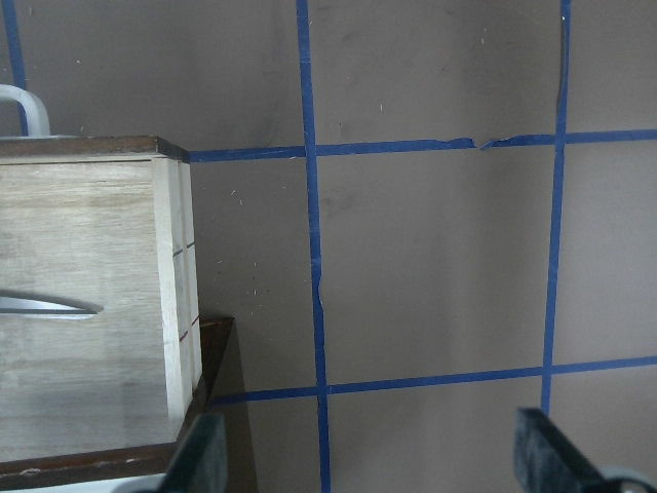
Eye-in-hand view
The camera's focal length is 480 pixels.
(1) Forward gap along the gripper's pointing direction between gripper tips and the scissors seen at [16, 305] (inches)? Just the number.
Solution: 6.2
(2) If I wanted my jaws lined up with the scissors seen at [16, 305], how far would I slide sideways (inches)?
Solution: left: 8.8
